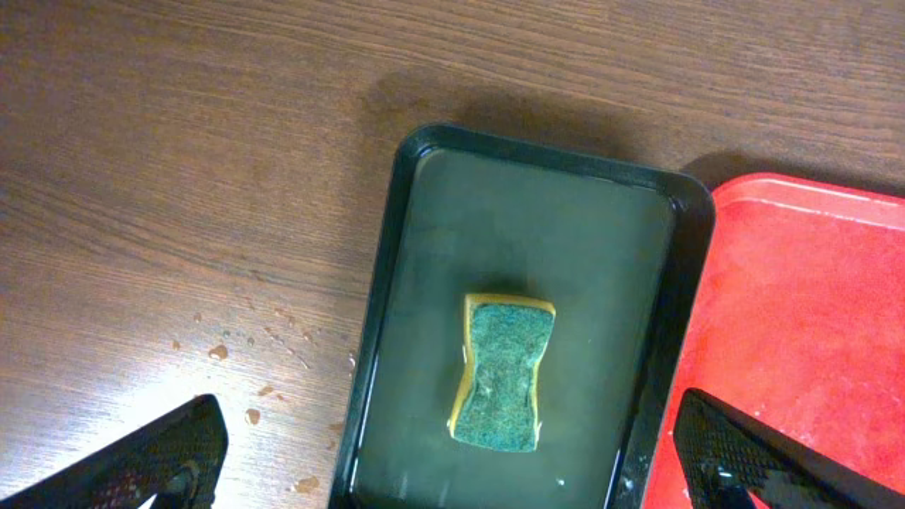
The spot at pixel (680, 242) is 0.015 m above the tabletop.
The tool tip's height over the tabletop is 0.218 m.
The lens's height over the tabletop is 0.312 m.
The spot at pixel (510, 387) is 0.030 m above the tabletop.
